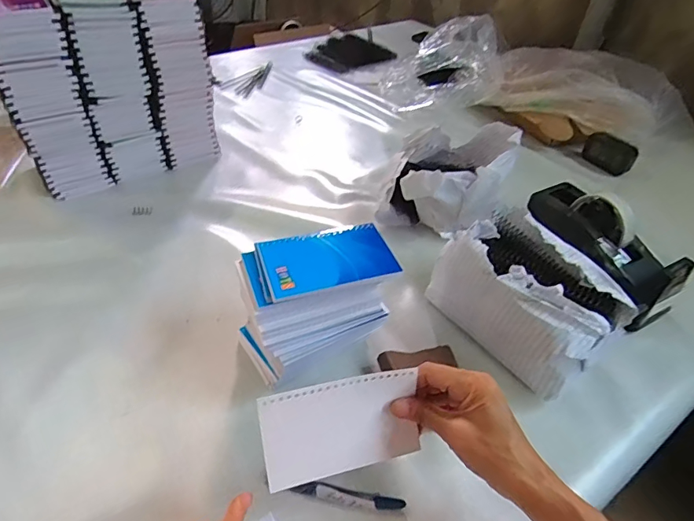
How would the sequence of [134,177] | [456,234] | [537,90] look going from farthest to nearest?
[537,90] → [134,177] → [456,234]

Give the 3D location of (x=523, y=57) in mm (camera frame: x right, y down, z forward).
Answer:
(397, -459, 1038)

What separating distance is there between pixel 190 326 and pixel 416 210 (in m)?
0.37

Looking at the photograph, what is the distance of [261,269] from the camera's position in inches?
17.51

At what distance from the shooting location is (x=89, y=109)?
653 millimetres

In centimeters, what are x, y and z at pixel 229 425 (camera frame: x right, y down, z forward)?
(-12.1, 16.9, 45.3)

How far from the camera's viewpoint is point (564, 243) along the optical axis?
0.54m

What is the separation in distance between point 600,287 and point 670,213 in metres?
0.45

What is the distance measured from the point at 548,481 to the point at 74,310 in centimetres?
55.5

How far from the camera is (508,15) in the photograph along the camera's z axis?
1461mm

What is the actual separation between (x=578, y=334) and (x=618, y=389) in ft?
0.43

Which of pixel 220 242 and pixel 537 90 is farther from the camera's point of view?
pixel 537 90

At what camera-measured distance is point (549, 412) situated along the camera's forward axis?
1.609 feet

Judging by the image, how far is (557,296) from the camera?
46.6cm

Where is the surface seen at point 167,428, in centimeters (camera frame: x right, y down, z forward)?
(-18.2, 17.0, 44.5)

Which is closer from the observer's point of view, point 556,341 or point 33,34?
point 556,341

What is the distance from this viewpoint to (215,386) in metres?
0.48

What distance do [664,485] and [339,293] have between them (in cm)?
141.9

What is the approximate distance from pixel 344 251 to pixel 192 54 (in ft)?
1.54

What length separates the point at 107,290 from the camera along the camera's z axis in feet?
1.93

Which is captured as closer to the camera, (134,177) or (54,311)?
(54,311)

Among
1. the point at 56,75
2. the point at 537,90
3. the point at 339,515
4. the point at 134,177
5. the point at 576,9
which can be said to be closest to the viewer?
the point at 339,515

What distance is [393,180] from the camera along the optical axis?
67.5cm
